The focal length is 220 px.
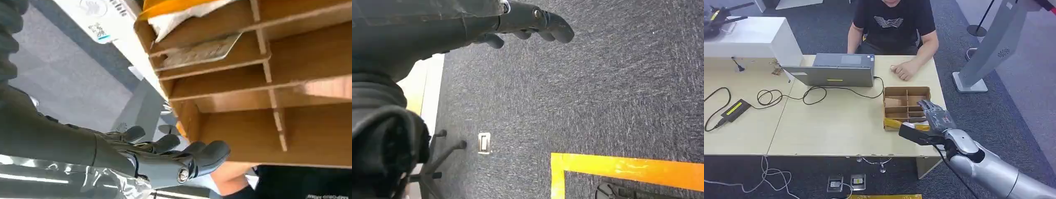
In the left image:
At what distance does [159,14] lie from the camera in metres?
0.187

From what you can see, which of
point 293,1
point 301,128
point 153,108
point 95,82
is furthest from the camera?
point 95,82

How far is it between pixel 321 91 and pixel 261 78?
0.069 metres

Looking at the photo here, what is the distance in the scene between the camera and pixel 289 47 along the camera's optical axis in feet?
0.632

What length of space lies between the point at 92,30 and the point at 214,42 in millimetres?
168

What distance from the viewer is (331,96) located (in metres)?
0.214

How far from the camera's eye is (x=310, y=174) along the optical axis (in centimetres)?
73.5

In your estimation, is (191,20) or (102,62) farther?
(102,62)

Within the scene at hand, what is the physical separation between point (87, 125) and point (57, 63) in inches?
53.44

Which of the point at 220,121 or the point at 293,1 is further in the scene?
the point at 220,121

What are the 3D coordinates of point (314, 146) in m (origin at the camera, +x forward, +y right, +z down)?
(0.213, 0.129, 0.044)

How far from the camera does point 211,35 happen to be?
0.176 meters

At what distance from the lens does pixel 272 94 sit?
0.619 feet

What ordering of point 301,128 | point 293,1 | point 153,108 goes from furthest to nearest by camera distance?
point 153,108 → point 301,128 → point 293,1

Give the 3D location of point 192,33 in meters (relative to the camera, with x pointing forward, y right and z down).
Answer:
(0.188, 0.014, -0.056)

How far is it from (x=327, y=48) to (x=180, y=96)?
0.422 ft

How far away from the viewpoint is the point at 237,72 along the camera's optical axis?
0.208 metres

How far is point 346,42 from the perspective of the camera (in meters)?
0.171

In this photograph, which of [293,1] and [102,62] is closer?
[293,1]

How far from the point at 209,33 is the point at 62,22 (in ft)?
5.025

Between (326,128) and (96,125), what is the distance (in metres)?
3.054

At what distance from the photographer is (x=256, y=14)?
15.7 centimetres

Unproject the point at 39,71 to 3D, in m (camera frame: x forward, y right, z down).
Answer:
(2.013, -1.290, -0.264)
